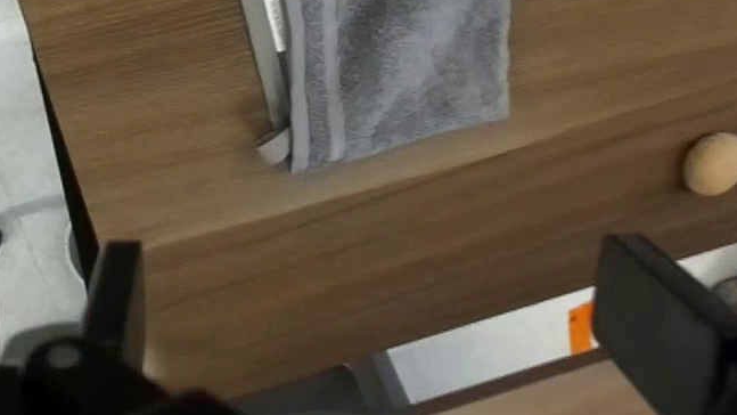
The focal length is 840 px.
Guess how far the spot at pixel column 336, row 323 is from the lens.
694 mm
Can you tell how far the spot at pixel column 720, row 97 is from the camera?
705 mm
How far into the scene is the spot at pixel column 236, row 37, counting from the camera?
558 mm
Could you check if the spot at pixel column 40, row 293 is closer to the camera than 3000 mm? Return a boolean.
true
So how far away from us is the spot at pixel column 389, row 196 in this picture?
654 mm
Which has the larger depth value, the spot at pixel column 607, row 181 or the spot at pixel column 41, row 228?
the spot at pixel column 41, row 228
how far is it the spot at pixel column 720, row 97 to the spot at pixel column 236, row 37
390 mm
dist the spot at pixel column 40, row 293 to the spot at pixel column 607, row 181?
1053 mm
